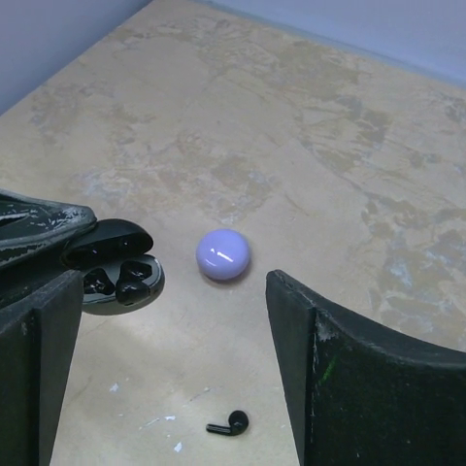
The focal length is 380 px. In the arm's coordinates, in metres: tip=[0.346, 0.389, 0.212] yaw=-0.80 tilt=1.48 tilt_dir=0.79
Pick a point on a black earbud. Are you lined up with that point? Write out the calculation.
Black earbud: pixel (239, 419)
Where the gripper would land if it went straight down: (221, 387)
Error right in the picture ≈ 0.012 m
Error up in the picture ≈ -0.026 m
Picture right, in the arm's axes = (cos(yaw), sin(yaw)) = (cos(-0.80), sin(-0.80)) = (0.697, -0.717)
Picture up, in the arm's axes = (-sin(yaw), cos(yaw)) = (0.717, 0.697)
Move = error right * picture right + error up * picture up = 0.012 * (0.697, -0.717) + (-0.026) * (0.717, 0.697) = (-0.010, -0.027) m
New position = tip + move = (0.346, 0.389) + (-0.010, -0.027) = (0.336, 0.362) m
Length of the move = sqrt((-0.010)^2 + (-0.027)^2) = 0.029 m
Lined up (within 0.02 m)? 0.029 >= 0.02, so no
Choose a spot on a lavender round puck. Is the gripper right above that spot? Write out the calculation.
Lavender round puck: pixel (223, 251)
Where the gripper would land if it went straight down: (221, 387)
Error right in the picture ≈ 0.012 m
Error up in the picture ≈ 0.111 m
Picture right, in the arm's axes = (cos(yaw), sin(yaw)) = (cos(-0.80), sin(-0.80)) = (0.697, -0.717)
Picture up, in the arm's axes = (-sin(yaw), cos(yaw)) = (0.717, 0.697)
Move = error right * picture right + error up * picture up = 0.012 * (0.697, -0.717) + 0.111 * (0.717, 0.697) = (0.088, 0.069) m
New position = tip + move = (0.346, 0.389) + (0.088, 0.069) = (0.434, 0.458) m
Length of the move = sqrt(0.088^2 + 0.069^2) = 0.112 m
Lined up (within 0.02 m)? 0.112 >= 0.02, so no
